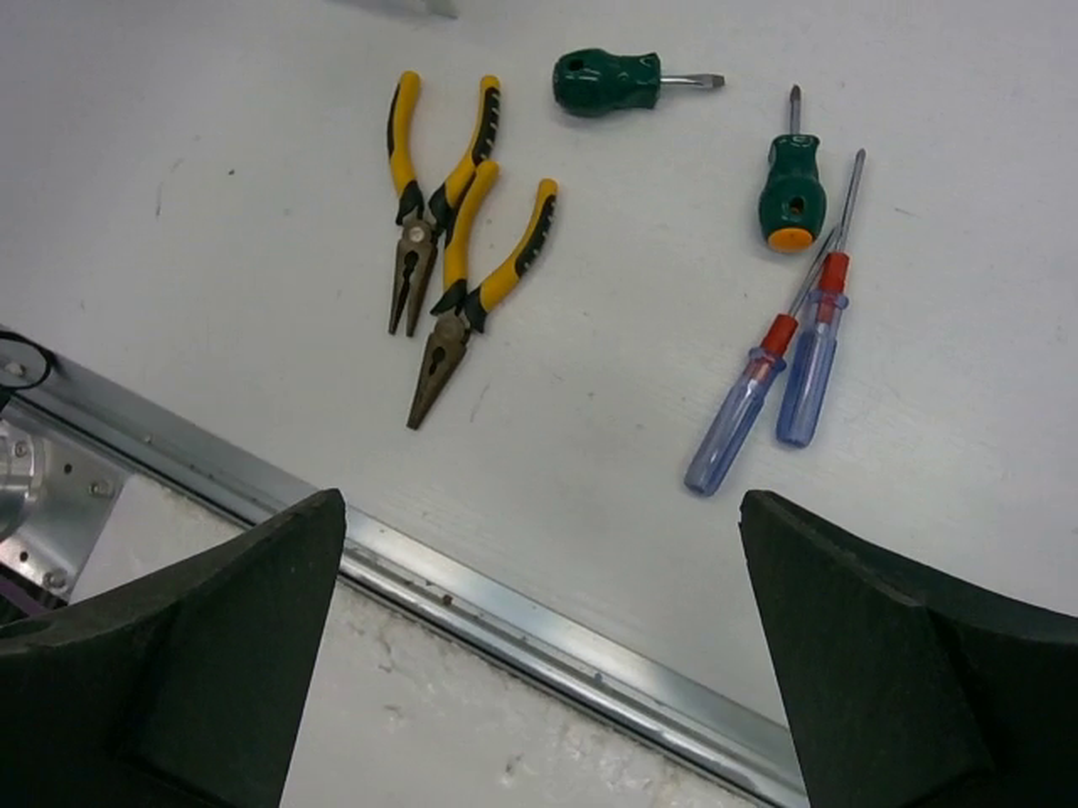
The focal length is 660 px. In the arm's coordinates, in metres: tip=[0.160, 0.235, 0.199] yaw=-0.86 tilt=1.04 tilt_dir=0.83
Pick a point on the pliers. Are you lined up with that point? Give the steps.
Pliers: at (421, 231)
Going straight down, the gripper lands at: (621, 523)
Offset right in the picture ~ -0.109 m
Offset up in the picture ~ 0.169 m
Picture right, in the arm's axes = (cos(yaw), sin(yaw)) = (cos(-0.86), sin(-0.86)) = (0.652, -0.758)
Picture up, in the arm's axes = (-sin(yaw), cos(yaw)) = (0.758, 0.652)
Move = offset right * picture right + offset up * picture up = -0.109 * (0.652, -0.758) + 0.169 * (0.758, 0.652) = (0.057, 0.193) m
New position = tip + move = (0.160, 0.235) + (0.057, 0.193) = (0.217, 0.428) m
Length of the move = sqrt(0.057**2 + 0.193**2) = 0.201 m
Lined up (within 0.02 m)? 0.201 >= 0.02, so no
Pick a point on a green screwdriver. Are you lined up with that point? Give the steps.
Green screwdriver: at (597, 83)
Going straight down, the gripper lands at: (621, 523)
Offset right in the picture ~ -0.003 m
Offset up in the picture ~ 0.239 m
Picture right, in the arm's axes = (cos(yaw), sin(yaw)) = (cos(-0.86), sin(-0.86)) = (0.652, -0.758)
Picture up, in the arm's axes = (-sin(yaw), cos(yaw)) = (0.758, 0.652)
Move = offset right * picture right + offset up * picture up = -0.003 * (0.652, -0.758) + 0.239 * (0.758, 0.652) = (0.179, 0.158) m
New position = tip + move = (0.160, 0.235) + (0.179, 0.158) = (0.339, 0.393) m
Length of the move = sqrt(0.179**2 + 0.158**2) = 0.239 m
Lined up (within 0.02 m)? 0.239 >= 0.02, so no
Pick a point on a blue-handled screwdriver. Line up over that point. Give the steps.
Blue-handled screwdriver: at (817, 344)
Going straight down, the gripper lands at: (621, 523)
Offset right in the picture ~ 0.103 m
Offset up in the picture ~ 0.087 m
Picture right, in the arm's axes = (cos(yaw), sin(yaw)) = (cos(-0.86), sin(-0.86)) = (0.652, -0.758)
Picture up, in the arm's axes = (-sin(yaw), cos(yaw)) = (0.758, 0.652)
Move = offset right * picture right + offset up * picture up = 0.103 * (0.652, -0.758) + 0.087 * (0.758, 0.652) = (0.133, -0.021) m
New position = tip + move = (0.160, 0.235) + (0.133, -0.021) = (0.293, 0.214) m
Length of the move = sqrt(0.133**2 + (-0.021)**2) = 0.135 m
Lined up to begin with (within 0.02 m)? 0.135 >= 0.02, so no
